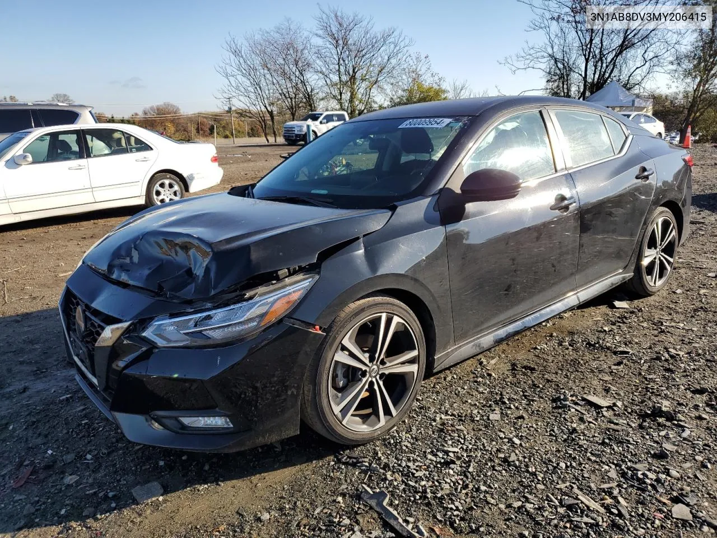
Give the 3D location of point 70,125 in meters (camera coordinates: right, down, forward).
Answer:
(-4.63, -2.31, 8.53)

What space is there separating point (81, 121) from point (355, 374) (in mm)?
10913

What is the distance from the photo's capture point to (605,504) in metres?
2.21

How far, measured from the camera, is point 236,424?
2.30 meters

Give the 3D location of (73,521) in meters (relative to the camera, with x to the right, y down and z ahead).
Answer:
(-1.22, 1.08, 2.28)

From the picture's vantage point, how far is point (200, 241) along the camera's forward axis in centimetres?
250

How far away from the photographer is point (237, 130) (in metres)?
39.7

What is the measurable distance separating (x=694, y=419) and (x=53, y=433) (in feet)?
11.3

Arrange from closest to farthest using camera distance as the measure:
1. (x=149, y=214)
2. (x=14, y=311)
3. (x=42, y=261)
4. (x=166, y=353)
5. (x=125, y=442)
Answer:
(x=166, y=353), (x=125, y=442), (x=149, y=214), (x=14, y=311), (x=42, y=261)

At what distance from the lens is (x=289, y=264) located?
2379 mm

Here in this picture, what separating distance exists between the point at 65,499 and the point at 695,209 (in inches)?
359

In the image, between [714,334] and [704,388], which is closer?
[704,388]

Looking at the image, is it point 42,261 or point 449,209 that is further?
point 42,261

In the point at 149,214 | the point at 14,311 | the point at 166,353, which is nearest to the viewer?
the point at 166,353

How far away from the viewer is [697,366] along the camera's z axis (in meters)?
3.37

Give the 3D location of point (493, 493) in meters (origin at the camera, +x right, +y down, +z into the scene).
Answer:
(0.59, 0.98, 2.31)

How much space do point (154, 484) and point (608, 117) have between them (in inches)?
163

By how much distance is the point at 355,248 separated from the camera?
256cm

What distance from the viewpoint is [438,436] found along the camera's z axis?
2.75m

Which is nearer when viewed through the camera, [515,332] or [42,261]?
[515,332]

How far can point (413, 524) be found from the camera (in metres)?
2.15

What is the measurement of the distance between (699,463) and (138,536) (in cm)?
250

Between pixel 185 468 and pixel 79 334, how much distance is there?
0.86 m
